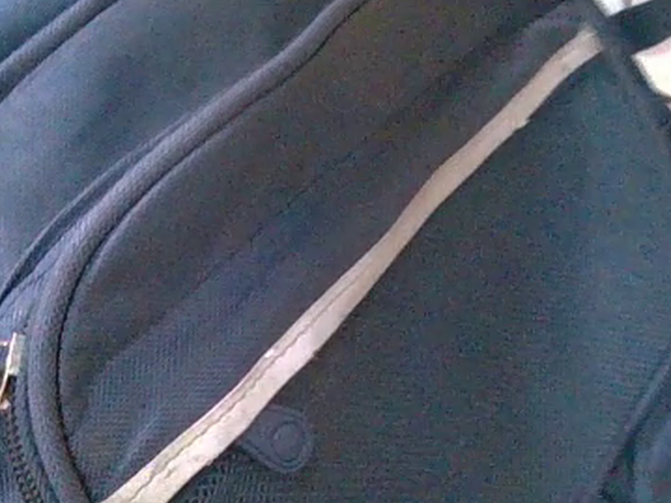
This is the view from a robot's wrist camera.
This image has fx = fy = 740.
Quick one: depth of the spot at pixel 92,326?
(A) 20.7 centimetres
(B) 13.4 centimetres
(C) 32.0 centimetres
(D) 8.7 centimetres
(B) 13.4 centimetres
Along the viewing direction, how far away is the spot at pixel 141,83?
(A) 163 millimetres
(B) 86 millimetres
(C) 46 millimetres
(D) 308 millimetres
(A) 163 millimetres
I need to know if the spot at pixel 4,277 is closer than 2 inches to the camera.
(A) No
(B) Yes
(A) No
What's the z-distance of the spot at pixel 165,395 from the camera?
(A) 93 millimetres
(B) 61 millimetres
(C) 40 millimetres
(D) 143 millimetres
(D) 143 millimetres
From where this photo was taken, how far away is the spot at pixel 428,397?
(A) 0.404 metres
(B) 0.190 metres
(B) 0.190 metres
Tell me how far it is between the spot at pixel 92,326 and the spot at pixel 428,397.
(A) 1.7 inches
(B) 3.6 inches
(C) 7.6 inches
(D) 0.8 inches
(B) 3.6 inches
